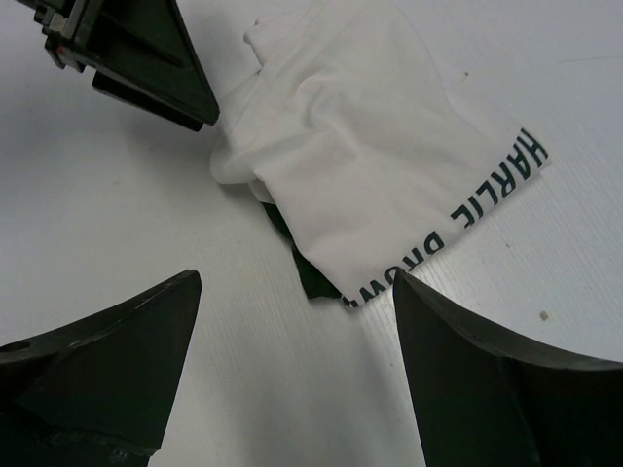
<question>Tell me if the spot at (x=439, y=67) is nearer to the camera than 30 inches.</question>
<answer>Yep.</answer>
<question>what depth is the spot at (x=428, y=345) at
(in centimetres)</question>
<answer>The depth is 10.6 centimetres.</answer>
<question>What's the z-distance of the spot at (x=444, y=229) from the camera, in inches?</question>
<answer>About 10.4 inches from the camera.</answer>
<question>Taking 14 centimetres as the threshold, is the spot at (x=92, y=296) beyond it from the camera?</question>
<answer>Yep.</answer>
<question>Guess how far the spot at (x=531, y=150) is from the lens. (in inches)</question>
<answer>10.4 inches or so.</answer>
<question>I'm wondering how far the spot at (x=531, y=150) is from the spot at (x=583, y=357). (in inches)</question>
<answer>My estimate is 9.0 inches.</answer>
